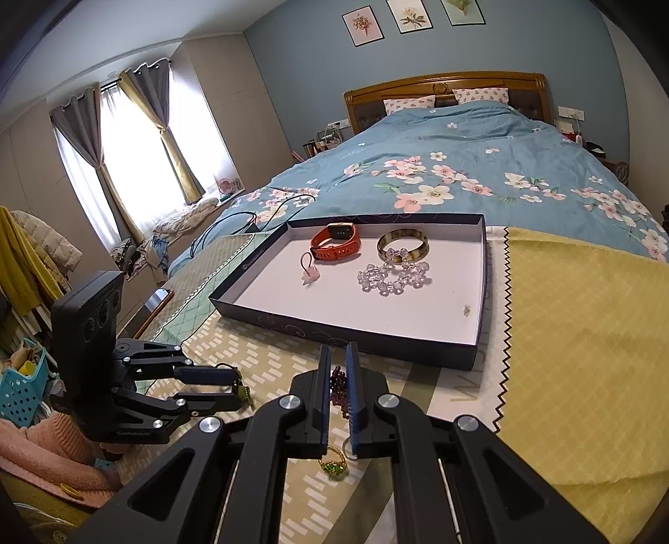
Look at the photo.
Query: How far back from the lens is pixel x=144, y=345 (cm)? Digits only.
Result: 20.1
Query: How far is pixel x=274, y=79 from where the picture was taken (cm)? Digits only.
Result: 209.9
Query: Between pixel x=261, y=126 and pixel x=288, y=165, which is further from where the shot was taken?
Result: pixel x=288, y=165
